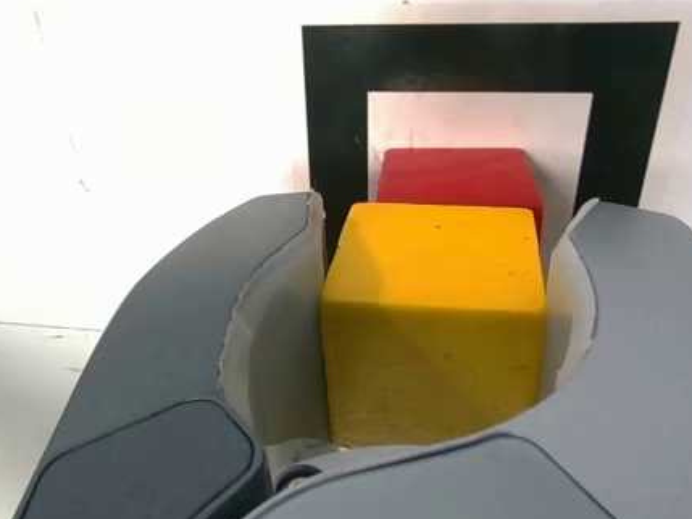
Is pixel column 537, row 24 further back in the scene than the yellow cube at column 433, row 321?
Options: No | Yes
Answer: Yes
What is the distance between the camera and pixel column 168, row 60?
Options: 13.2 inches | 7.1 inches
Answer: 7.1 inches
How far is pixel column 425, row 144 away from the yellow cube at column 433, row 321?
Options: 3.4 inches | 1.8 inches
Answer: 3.4 inches
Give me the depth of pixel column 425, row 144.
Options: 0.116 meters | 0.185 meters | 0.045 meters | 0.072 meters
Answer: 0.185 meters
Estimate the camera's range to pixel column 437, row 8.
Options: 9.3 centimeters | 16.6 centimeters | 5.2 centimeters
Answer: 16.6 centimeters
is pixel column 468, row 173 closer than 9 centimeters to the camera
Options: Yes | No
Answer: No
